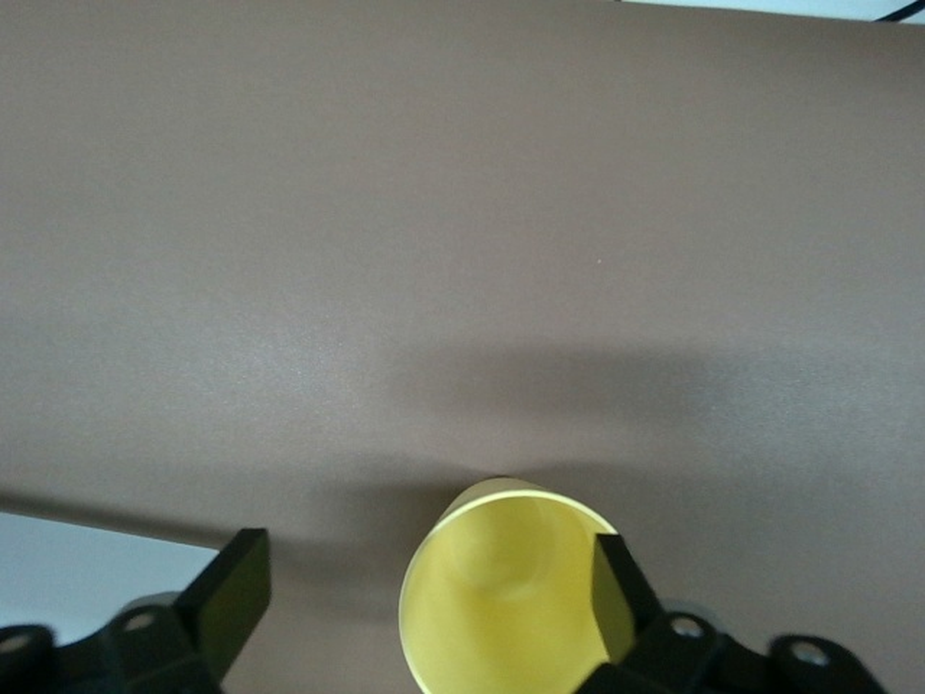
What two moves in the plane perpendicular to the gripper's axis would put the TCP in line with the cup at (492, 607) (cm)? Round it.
2 cm to the right and 5 cm down

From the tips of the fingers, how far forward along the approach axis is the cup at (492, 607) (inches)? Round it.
3 in

